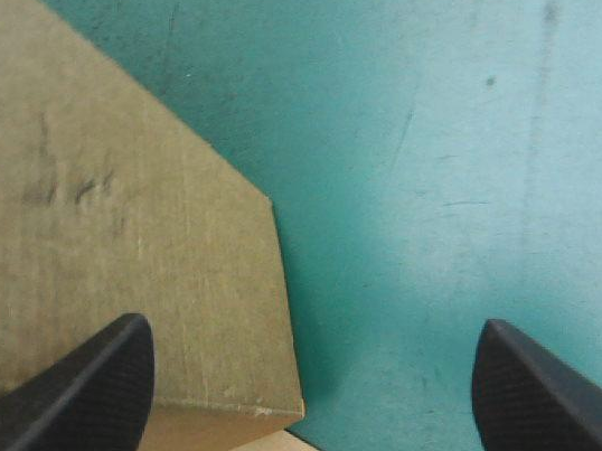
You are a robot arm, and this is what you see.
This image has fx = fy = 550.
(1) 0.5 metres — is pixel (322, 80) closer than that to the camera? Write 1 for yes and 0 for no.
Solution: 1
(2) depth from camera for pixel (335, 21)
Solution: The range from the camera to pixel (335, 21) is 0.272 metres.
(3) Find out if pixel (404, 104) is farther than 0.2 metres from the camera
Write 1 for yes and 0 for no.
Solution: 1
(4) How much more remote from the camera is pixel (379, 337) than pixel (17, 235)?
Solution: Compared with pixel (17, 235), pixel (379, 337) is farther from the lens by 0.138 metres.
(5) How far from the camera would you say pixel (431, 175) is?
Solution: Seen from the camera, pixel (431, 175) lies at a depth of 0.248 metres.
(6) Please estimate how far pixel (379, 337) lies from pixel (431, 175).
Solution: distance from pixel (379, 337) to pixel (431, 175) is roughly 0.076 metres
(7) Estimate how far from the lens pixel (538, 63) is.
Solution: From where the picture was taken, pixel (538, 63) is about 0.236 metres away.
